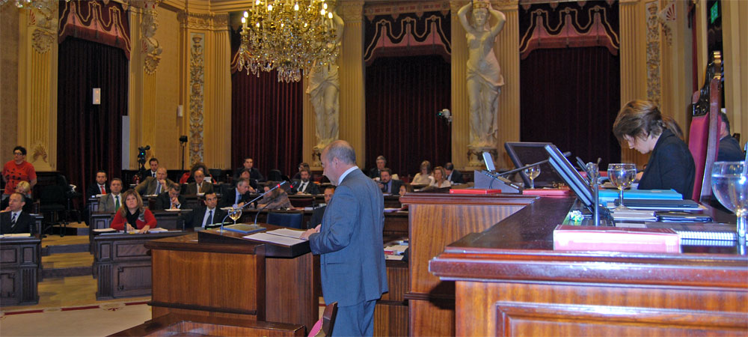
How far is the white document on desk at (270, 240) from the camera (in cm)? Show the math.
Opposite edges: (243, 237), (304, 241)
Physical size ≈ 31.2 cm
Apparent size = √((304 − 243)² + (241 − 237)²) = 61 px
Focal length ≈ 580 px
Distance = focal length × physical size / apparent size = 580 × 31.2 / 61 = 296.7 cm
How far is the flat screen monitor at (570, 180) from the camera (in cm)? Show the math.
Opposite edges: (544, 146), (593, 202)
Physical size ≈ 19.6 cm
Apparent size = √((593 − 544)² + (202 − 146)²) = 74 px
Distance = focal length × physical size / apparent size = 580 × 19.6 / 74 = 153.6 cm
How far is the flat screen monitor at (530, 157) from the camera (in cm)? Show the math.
Opposite edges: (504, 144), (560, 181)
Physical size ≈ 37.9 cm
Apparent size = √((560 − 504)² + (181 − 144)²) = 67 px
Distance = focal length × physical size / apparent size = 580 × 37.9 / 67 = 328.1 cm
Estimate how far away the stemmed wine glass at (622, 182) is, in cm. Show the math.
Opposite edges: (622, 163), (624, 209)
Physical size ≈ 15.1 cm
Apparent size = √((624 − 622)² + (209 − 163)²) = 46 px
Distance = focal length × physical size / apparent size = 580 × 15.1 / 46 = 190.4 cm
